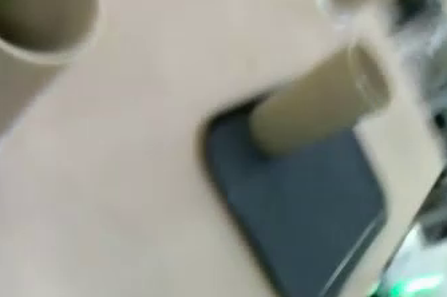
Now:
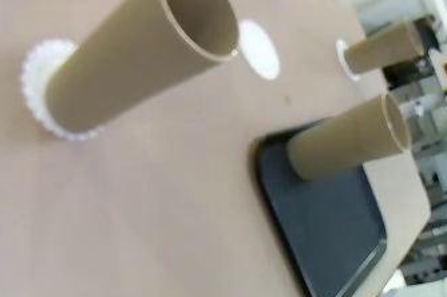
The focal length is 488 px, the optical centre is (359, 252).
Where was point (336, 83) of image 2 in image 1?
[316, 33]
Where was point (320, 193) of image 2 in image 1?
[297, 167]
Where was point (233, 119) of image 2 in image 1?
[174, 101]
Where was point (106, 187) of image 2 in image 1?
[5, 222]
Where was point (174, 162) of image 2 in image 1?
[93, 170]
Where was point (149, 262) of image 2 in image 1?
out of view
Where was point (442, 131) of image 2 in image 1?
out of view
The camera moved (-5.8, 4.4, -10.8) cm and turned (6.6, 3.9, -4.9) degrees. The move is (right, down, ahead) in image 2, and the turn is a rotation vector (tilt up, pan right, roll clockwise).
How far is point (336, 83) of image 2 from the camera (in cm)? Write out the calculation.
Same point in image 1: (316, 33)
Lens distortion: too large to triangulate
Estimated depth ≈ 92.5 cm
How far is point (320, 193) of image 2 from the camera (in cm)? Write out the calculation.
Same point in image 1: (297, 167)
Lens distortion: small
With the camera's turn undone = (297, 167) rotated by (-6.6, -3.9, 4.9) degrees = (269, 217)
Parallax in x = 269 - 320 = -51 px
Pixels from centre = 269 - 359 = -90 px
Depth = (focal length · move right - pixels from centre · move ahead) / parallax = (488 · (-5.8) - (-90) · (-10.8)) / (-51) = (-2830.4 - 972) / (-51) = -3802.4 / (-51) = 74.6 cm
